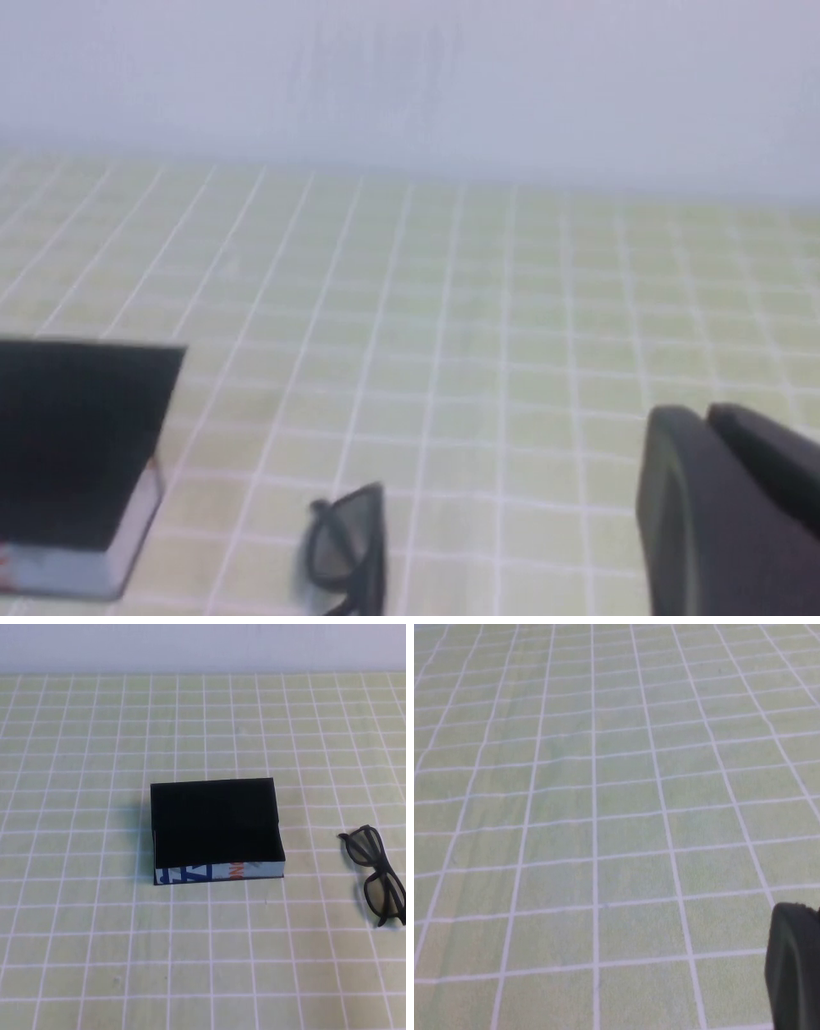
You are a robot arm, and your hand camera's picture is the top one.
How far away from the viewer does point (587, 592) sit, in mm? About 404 millimetres from the camera.
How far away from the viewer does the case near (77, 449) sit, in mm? About 402 millimetres from the camera.
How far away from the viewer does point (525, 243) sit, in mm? About 672 millimetres from the camera.
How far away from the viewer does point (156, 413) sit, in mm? About 417 millimetres from the camera.
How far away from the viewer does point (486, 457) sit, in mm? About 475 millimetres from the camera.
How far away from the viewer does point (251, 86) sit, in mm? About 727 millimetres from the camera.
